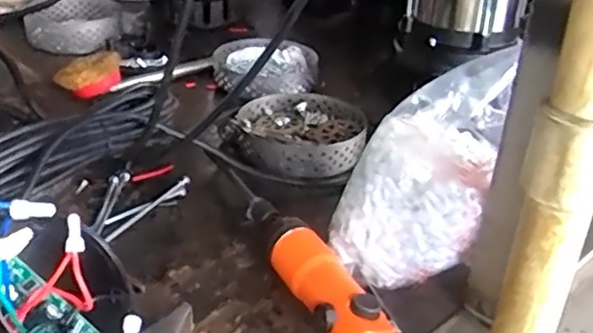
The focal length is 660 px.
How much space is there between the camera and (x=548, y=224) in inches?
12.68

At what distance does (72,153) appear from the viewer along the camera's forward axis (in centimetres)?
55.5

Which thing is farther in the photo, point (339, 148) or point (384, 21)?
point (384, 21)

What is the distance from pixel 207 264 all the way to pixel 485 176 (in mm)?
222

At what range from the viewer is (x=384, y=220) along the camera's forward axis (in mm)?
474

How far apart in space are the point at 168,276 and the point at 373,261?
6.16 inches

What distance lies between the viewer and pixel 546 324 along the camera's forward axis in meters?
0.35

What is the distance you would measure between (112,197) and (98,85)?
23.8 cm

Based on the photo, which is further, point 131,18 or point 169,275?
point 131,18

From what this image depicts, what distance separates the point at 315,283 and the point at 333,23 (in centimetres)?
74.5

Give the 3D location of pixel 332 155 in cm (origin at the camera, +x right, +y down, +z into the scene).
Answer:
(3.5, -1.1, 63.1)

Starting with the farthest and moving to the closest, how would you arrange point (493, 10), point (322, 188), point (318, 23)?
point (318, 23), point (493, 10), point (322, 188)

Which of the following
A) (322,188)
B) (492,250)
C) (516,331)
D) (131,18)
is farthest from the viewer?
(131,18)

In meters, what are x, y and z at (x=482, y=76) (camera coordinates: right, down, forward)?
(0.140, -0.068, 0.497)

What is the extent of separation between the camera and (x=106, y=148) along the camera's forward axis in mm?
575

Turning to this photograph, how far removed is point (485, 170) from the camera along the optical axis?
45.5 cm

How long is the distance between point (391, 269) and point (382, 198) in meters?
0.05

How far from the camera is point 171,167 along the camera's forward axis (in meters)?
0.65

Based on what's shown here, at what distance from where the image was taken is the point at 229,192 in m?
0.63

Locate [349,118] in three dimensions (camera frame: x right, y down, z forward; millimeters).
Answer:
(57, -51, 700)

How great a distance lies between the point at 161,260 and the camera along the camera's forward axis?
0.53 meters

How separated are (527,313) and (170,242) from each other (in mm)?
304

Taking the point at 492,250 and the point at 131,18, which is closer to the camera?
the point at 492,250
